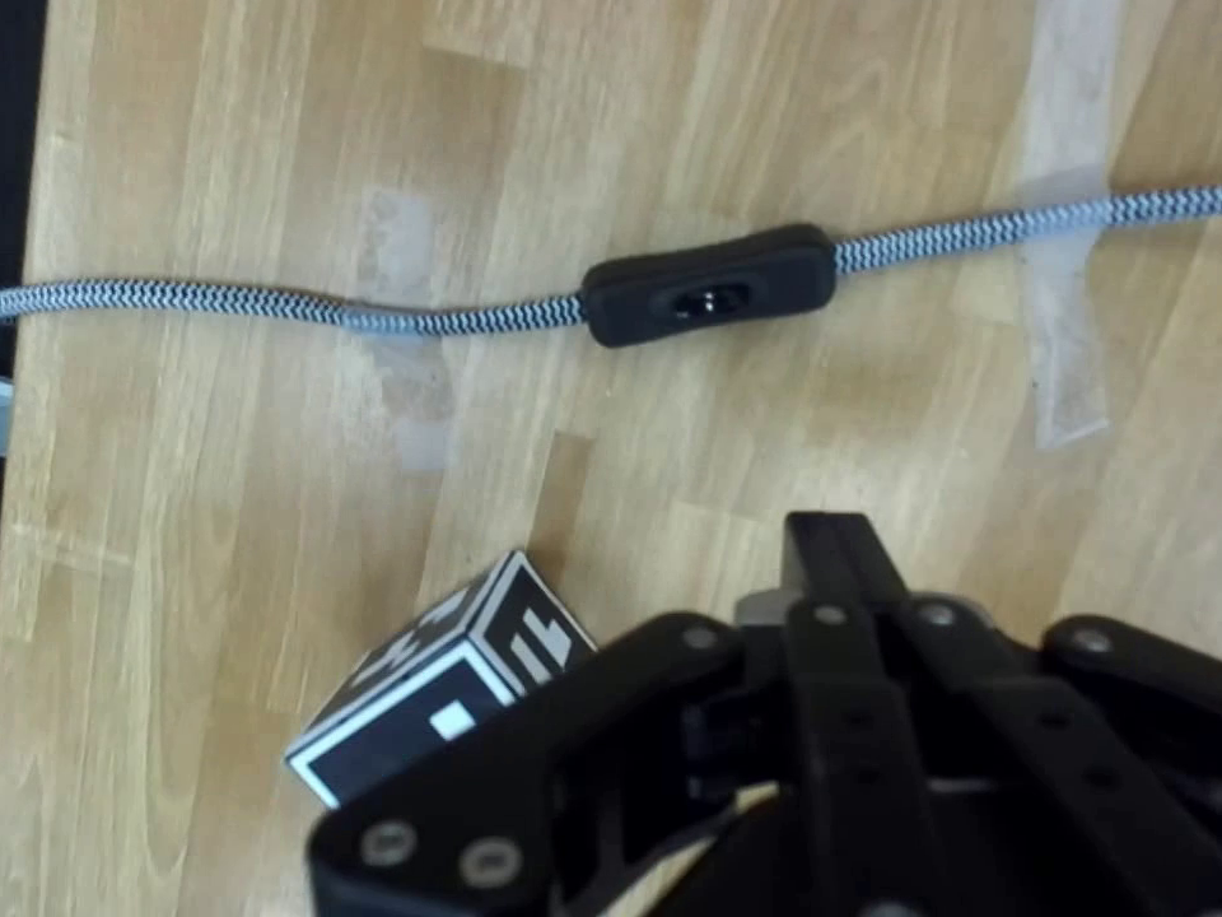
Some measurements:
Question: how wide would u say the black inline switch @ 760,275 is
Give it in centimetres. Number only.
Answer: 1.8

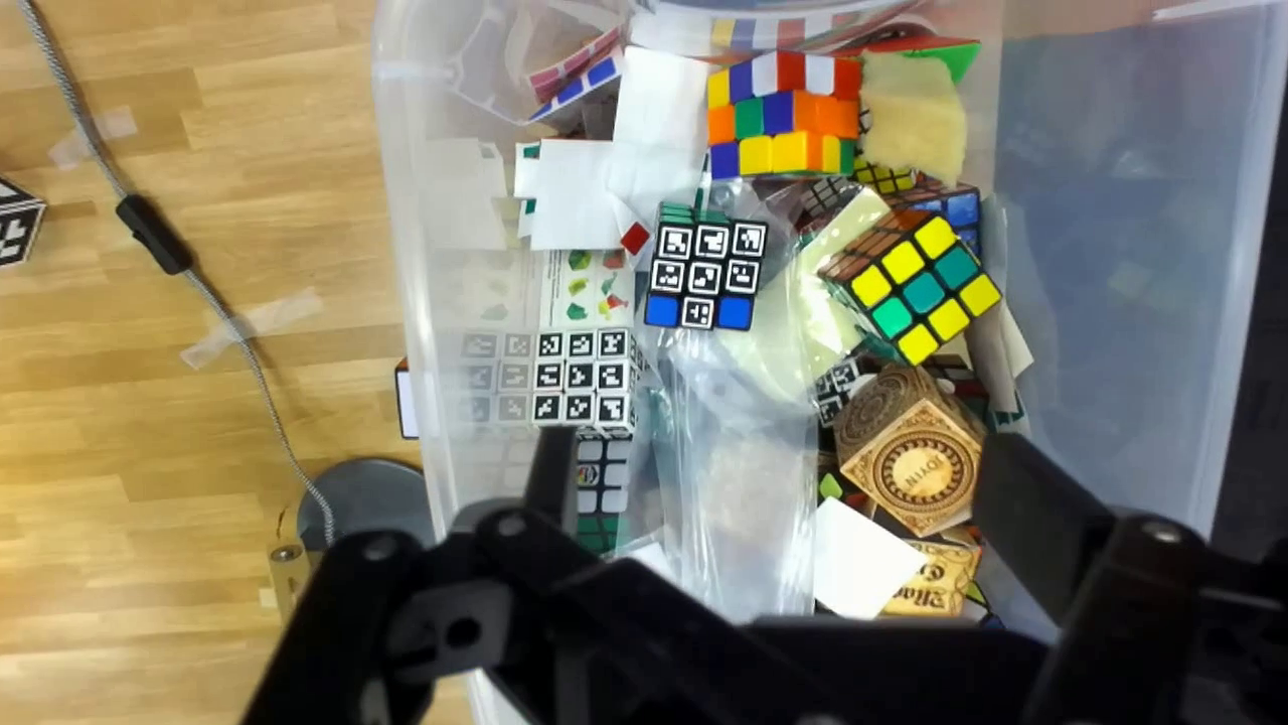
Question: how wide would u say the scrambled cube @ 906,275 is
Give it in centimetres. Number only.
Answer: 5.5

